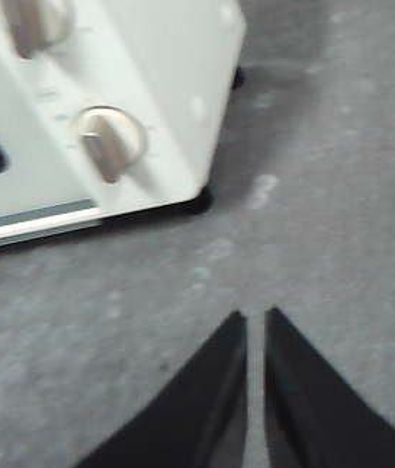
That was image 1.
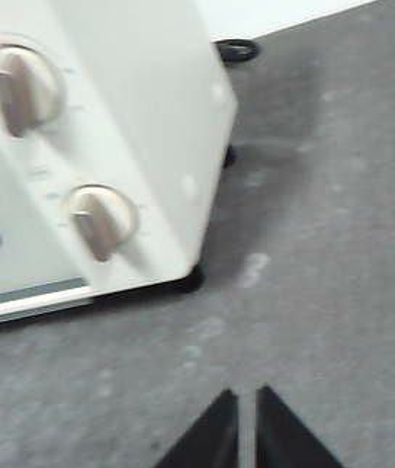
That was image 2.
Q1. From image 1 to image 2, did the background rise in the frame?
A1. No

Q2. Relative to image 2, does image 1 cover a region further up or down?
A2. Down

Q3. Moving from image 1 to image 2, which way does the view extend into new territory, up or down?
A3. Up

